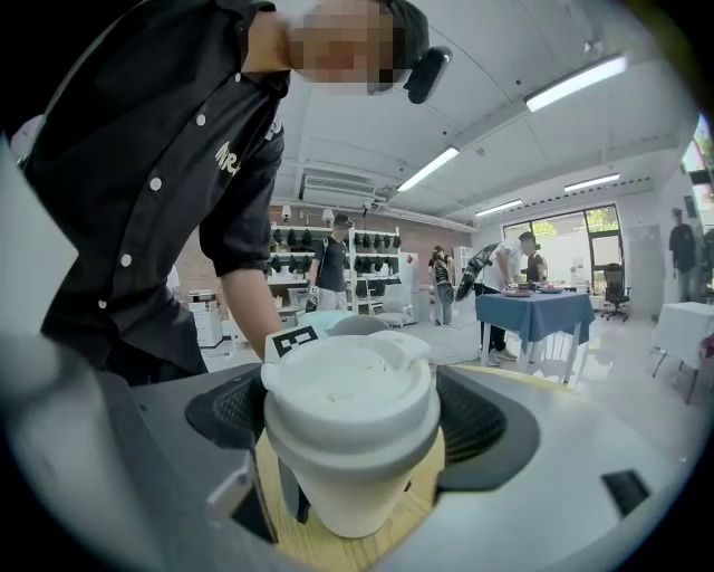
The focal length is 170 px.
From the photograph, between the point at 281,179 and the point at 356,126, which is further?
the point at 281,179

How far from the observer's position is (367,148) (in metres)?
2.104

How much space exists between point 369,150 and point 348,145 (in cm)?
33.4

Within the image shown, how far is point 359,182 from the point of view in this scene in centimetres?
280.8

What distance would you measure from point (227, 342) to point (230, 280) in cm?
300.3

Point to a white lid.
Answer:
(347, 391)

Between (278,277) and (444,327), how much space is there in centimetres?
310.0

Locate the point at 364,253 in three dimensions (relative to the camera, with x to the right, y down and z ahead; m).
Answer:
(0.184, -0.549, 3.068)

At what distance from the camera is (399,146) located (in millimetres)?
2060

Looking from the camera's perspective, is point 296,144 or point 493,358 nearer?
point 493,358

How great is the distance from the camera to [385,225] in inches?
153.63

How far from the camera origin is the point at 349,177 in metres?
2.709

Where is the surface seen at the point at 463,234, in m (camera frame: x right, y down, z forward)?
(3.571, -1.596, 4.847)

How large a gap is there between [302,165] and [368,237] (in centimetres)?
162.7

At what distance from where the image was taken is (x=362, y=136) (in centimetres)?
188.1

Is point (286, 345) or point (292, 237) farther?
point (292, 237)

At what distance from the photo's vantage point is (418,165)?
249.4cm

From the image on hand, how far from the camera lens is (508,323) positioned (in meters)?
0.971
